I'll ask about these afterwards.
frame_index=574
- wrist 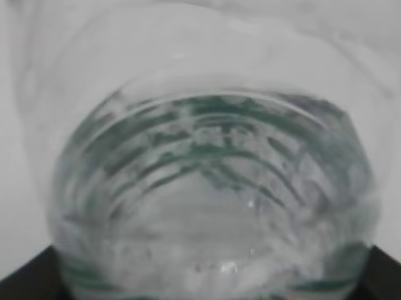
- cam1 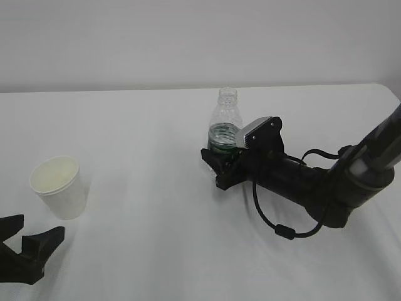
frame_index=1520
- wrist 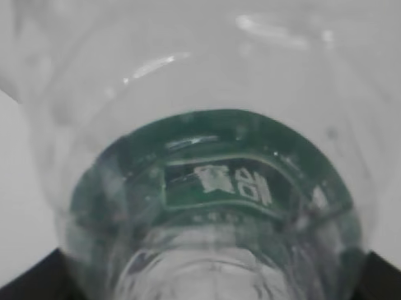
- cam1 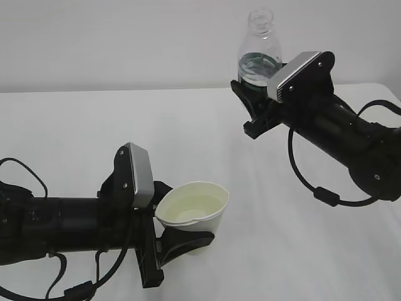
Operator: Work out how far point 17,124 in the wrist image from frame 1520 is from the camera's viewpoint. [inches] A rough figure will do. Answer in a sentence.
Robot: In camera coordinates, point 17,124 in the wrist image from frame 1520 has a depth of 23 inches.
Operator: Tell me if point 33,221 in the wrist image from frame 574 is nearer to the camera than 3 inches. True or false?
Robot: false
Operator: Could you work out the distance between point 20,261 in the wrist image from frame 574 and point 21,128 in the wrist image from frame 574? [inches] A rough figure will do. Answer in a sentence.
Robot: Point 20,261 in the wrist image from frame 574 and point 21,128 in the wrist image from frame 574 are 4 inches apart.
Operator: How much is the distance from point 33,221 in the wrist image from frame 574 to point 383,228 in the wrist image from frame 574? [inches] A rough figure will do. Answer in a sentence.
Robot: Between point 33,221 in the wrist image from frame 574 and point 383,228 in the wrist image from frame 574, the distance is 6 inches.
